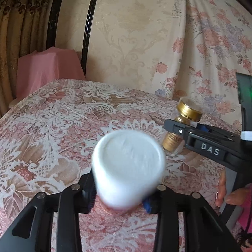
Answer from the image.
The range from the camera to pixel (159, 98) is 42.1cm.
Pixel (96, 117) appears at a camera distance of 25.7cm.
From the camera's viewpoint, the closer of the jar seen at (172, 141) and pixel (64, 191) is pixel (64, 191).
Measured from the camera, pixel (42, 117) is 22.2cm away.
From where the picture was taken, pixel (152, 62) is about 63.8cm away.
Seen from the camera, pixel (159, 52) lies at a depth of 59.2cm.
The estimated distance from pixel (52, 169) to the jar seen at (172, 141) is 19.7cm.
